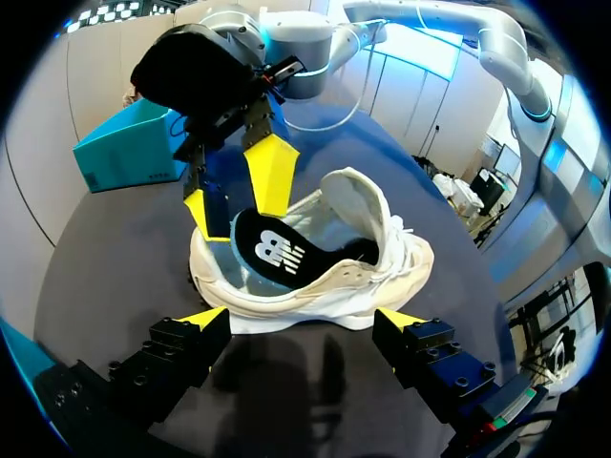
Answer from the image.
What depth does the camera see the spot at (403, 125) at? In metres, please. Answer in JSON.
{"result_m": 1.848}

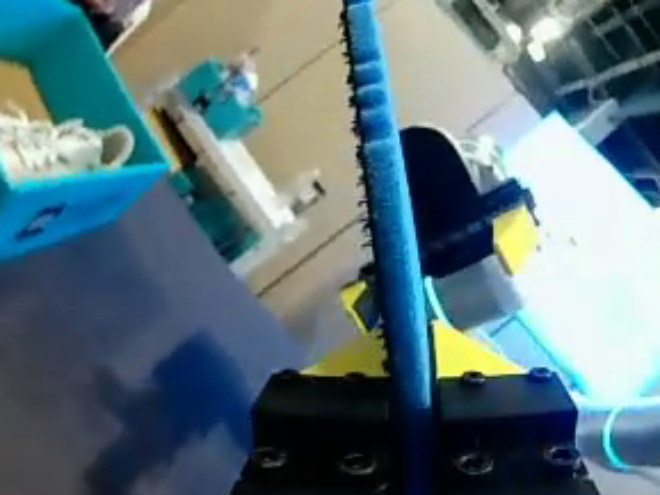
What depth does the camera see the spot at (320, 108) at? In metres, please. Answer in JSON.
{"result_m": 2.326}

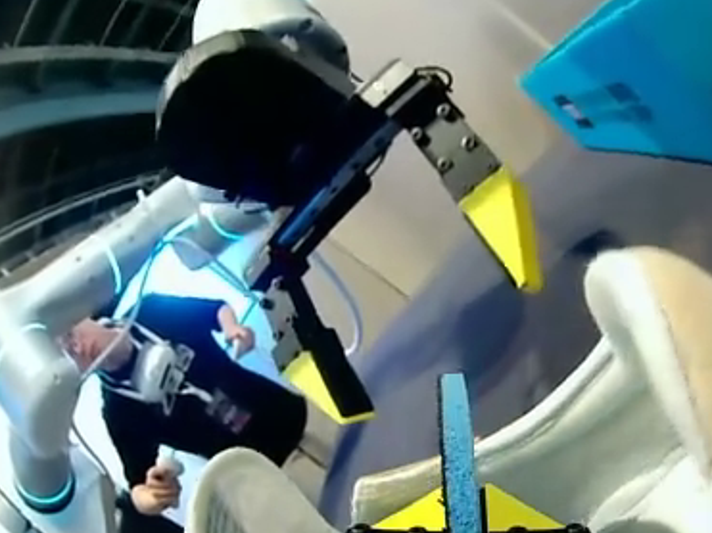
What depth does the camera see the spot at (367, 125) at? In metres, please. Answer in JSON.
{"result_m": 0.171}

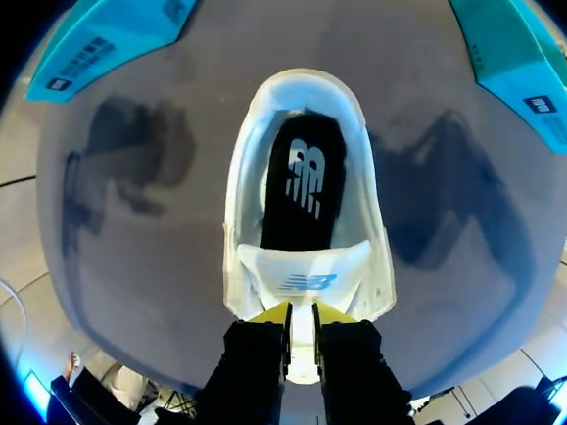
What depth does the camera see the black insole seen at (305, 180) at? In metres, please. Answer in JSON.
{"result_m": 0.152}

